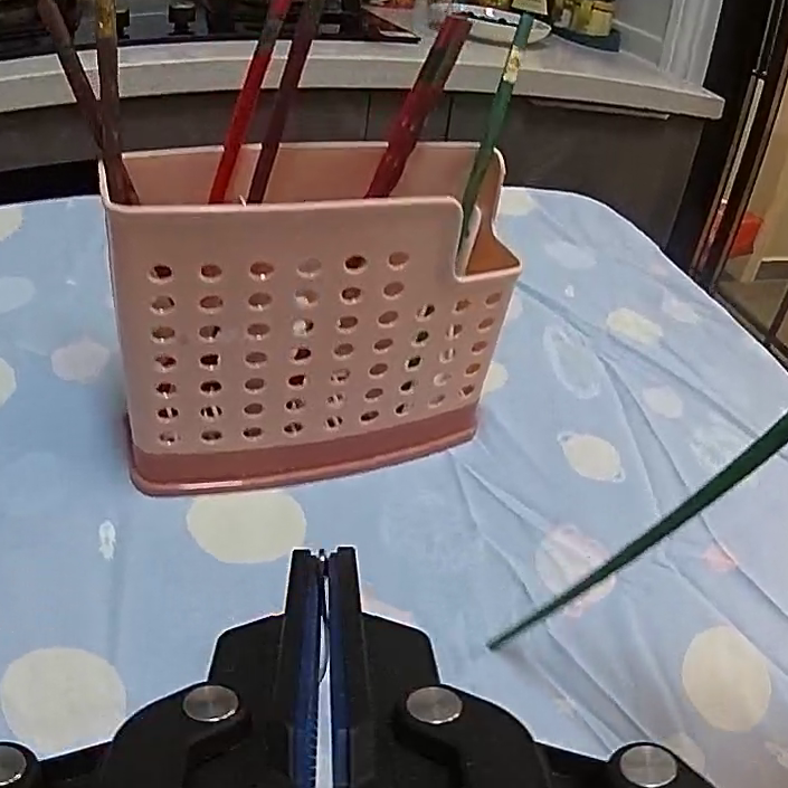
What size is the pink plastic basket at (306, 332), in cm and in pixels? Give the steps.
Real size ≈ 16.0 cm
Opposite edges: (301, 145), (337, 474)
Size in pixels = √((337 - 301)² + (474 - 145)²) = 331 px
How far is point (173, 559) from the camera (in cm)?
29.3
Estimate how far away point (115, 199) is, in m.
0.268
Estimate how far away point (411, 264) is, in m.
0.279
